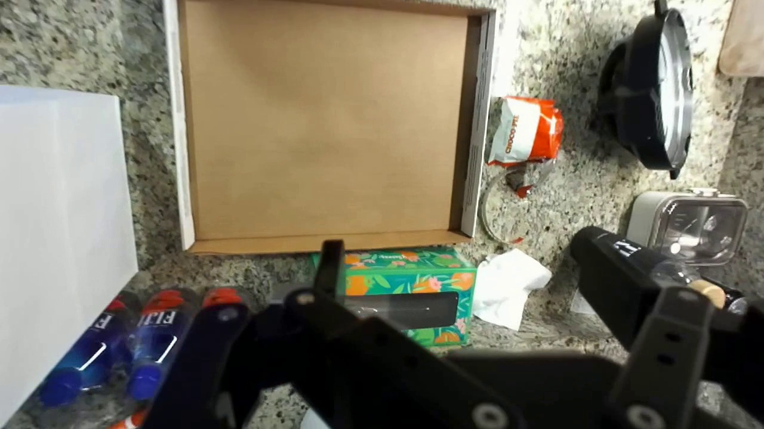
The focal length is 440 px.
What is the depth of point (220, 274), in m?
0.614
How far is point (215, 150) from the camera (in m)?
0.565
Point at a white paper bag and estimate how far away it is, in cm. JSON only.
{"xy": [65, 197], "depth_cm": 39.3}
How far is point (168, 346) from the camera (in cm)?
48.8
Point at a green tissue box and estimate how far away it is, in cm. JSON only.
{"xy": [412, 274], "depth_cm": 58.6}
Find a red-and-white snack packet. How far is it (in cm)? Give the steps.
Position in the image: (519, 131)
Opposite edges: (496, 129), (560, 138)
Apparent size = √((560 - 496)² + (138 - 129)²) = 65 px
Real size ≈ 9.3 cm
Distance = focal length × real size / apparent size = 440 × 9.3 / 65 = 63.0 cm
